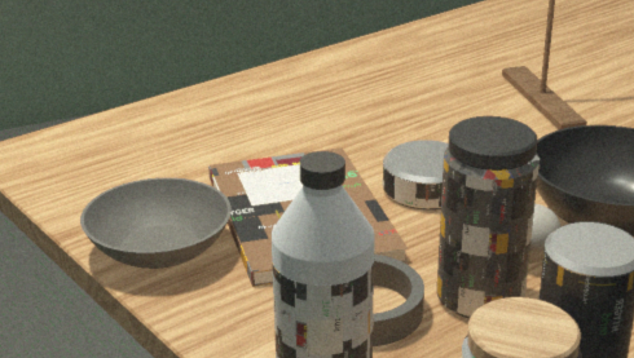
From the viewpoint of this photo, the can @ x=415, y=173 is 39.4 in away.
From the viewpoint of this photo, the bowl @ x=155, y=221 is 38.8 in away.
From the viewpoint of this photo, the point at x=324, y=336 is 28.7 in away.
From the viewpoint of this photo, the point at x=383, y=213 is 38.5 in away.
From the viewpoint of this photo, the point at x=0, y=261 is 99.8 in away.
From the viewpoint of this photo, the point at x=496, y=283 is 32.8 in away.
